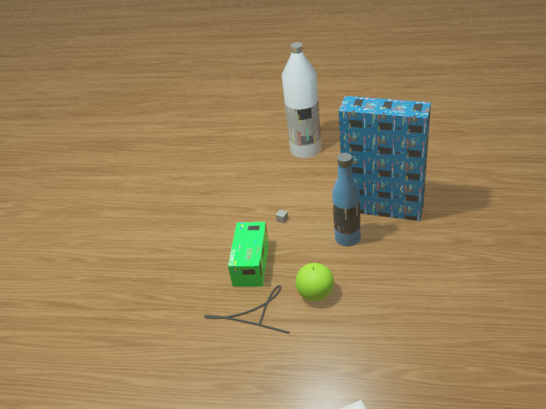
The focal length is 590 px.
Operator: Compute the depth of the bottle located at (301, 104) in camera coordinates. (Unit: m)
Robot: About 1.51 m from the camera.
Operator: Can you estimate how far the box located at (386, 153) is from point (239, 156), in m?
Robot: They're about 0.51 m apart.
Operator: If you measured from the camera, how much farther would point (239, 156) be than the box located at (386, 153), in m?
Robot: Close to 0.37 m.
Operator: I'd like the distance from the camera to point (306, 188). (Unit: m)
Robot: I'd estimate 1.52 m.
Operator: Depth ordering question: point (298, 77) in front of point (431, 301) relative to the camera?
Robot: No
